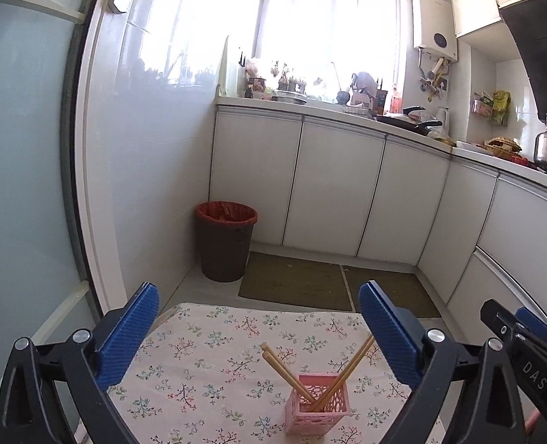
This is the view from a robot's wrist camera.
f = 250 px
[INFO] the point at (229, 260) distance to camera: 1.005 m
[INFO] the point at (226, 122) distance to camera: 1.057 m
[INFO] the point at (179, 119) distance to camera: 0.712 m
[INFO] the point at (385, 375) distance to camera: 0.410 m
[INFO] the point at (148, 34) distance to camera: 0.402 m
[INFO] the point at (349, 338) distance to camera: 0.502 m
